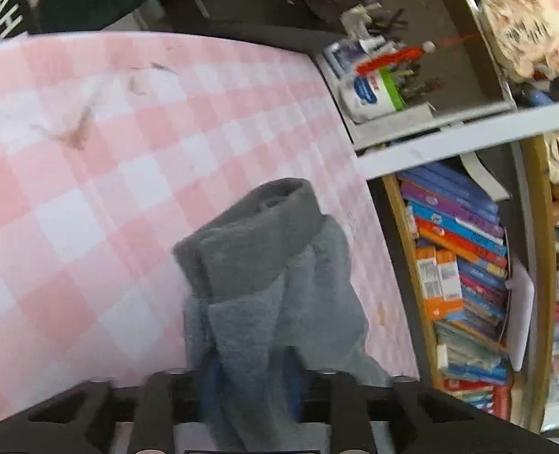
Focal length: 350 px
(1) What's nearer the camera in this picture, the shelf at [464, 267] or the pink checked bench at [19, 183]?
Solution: the pink checked bench
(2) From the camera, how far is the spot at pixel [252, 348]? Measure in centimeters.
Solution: approximately 13.0 cm
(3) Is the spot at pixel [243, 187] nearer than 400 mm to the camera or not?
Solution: yes
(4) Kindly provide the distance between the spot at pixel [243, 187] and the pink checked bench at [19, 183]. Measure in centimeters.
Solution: approximately 15.5 cm
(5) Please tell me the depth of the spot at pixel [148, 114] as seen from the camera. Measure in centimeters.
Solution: approximately 17.7 cm
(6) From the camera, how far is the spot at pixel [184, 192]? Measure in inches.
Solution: approximately 7.4 in
